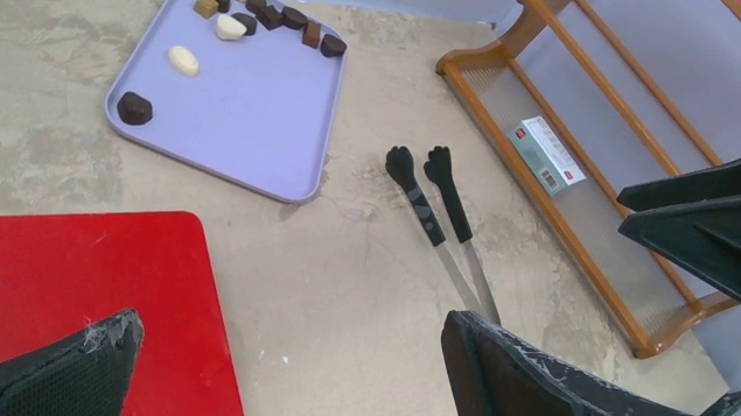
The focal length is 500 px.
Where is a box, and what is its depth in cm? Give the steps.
Pixel: (545, 155)
Edge pixels: (520, 121), (568, 185)
Span in the image = √((568 - 520)² + (185 - 121)²) = 80 px
Actual span ≈ 10.9 cm
Distance = focal length · actual span / span in the image = 500 · 10.9 / 80 = 68.1 cm
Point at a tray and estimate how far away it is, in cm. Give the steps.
Pixel: (239, 124)
Edge pixels: (140, 39), (330, 121)
Span in the image = √((330 - 140)² + (121 - 39)²) = 207 px
Actual span ≈ 22.5 cm
Distance = focal length · actual span / span in the image = 500 · 22.5 / 207 = 54.3 cm
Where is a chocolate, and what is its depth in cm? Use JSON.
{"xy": [133, 104], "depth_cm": 46.4}
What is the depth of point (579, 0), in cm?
73.5
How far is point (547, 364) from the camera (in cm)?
10.2
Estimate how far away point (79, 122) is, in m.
0.45
